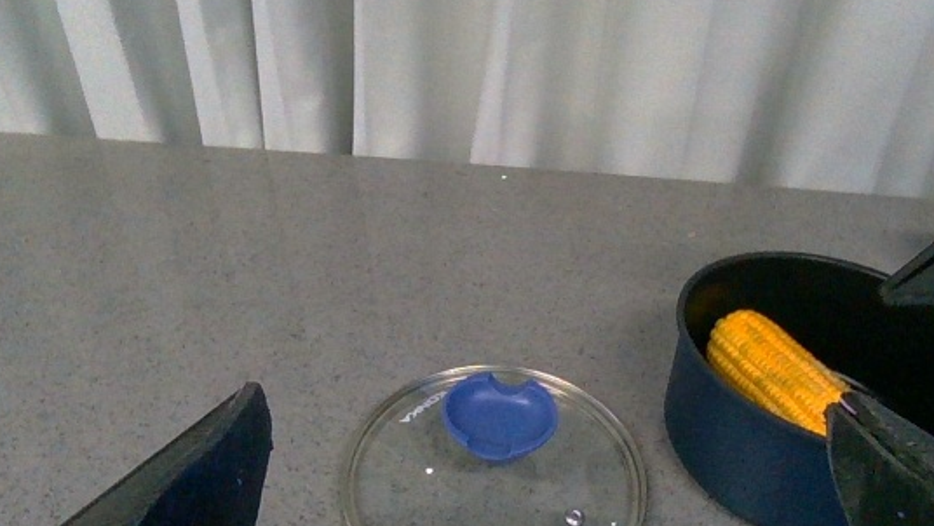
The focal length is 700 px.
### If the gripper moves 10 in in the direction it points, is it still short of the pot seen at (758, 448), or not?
No.

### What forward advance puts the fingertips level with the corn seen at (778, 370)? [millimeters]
Around 231 mm forward.

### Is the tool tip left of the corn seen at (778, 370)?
Yes.

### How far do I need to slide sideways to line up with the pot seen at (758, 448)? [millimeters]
Probably 129 mm to the right.

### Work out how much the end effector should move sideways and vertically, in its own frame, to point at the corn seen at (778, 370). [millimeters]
Move the gripper 160 mm to the right and 176 mm down.

